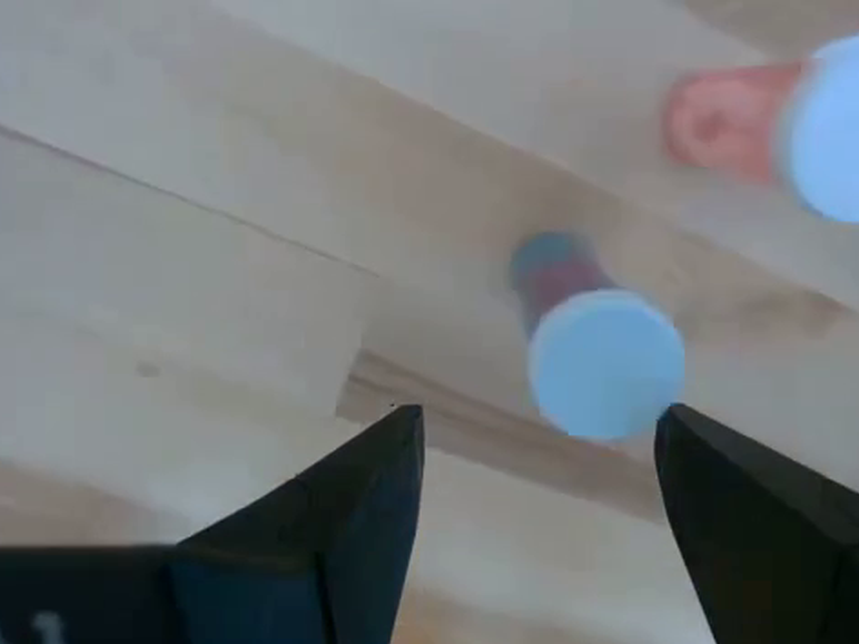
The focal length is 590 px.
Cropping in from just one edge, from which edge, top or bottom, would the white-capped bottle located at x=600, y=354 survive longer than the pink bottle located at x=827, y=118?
Top
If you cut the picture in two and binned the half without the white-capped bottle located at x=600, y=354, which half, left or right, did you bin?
Left
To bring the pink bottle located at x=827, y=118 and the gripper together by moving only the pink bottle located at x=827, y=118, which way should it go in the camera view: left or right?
Left
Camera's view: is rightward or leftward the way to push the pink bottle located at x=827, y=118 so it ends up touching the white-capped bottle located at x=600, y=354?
Leftward
